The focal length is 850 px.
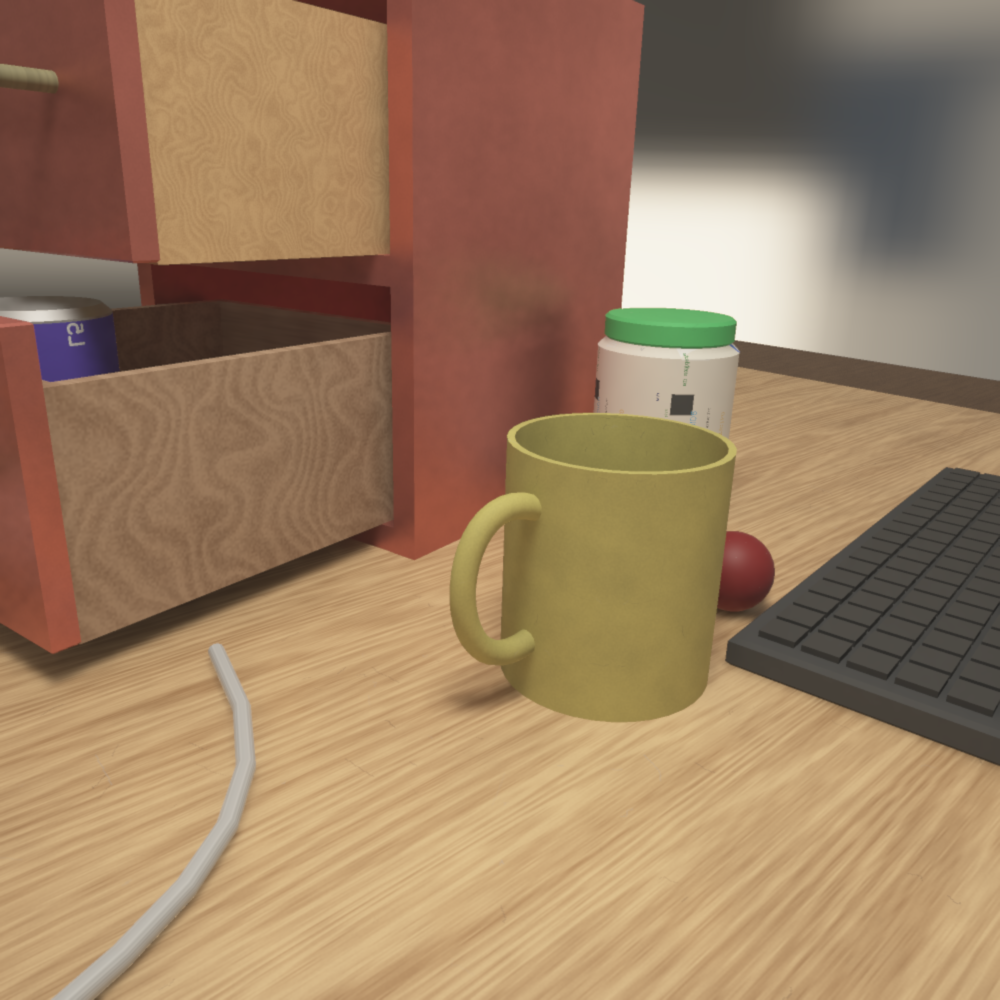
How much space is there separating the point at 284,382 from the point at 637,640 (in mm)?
206

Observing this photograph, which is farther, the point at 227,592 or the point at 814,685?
the point at 227,592

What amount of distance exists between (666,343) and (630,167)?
0.152 meters

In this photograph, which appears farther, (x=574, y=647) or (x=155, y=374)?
(x=155, y=374)

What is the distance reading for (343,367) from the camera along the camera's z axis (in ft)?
1.421

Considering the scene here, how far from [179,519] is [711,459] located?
0.755 ft

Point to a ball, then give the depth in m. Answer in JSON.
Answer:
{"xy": [744, 572], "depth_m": 0.404}

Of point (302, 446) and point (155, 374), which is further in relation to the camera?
point (302, 446)

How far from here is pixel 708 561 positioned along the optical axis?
32.5 centimetres

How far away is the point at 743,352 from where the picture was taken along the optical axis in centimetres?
494.5

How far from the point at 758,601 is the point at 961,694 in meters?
0.104

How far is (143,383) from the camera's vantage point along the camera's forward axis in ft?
1.131

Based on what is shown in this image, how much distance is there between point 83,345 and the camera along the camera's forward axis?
1.237 feet

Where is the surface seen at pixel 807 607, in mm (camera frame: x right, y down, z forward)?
(142, 50, 396)

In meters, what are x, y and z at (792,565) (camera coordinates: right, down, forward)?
(0.166, 0.037, 0.484)

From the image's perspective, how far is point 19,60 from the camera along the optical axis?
33.8 cm

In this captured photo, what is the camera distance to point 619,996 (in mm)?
218

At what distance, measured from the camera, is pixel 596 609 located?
0.318m
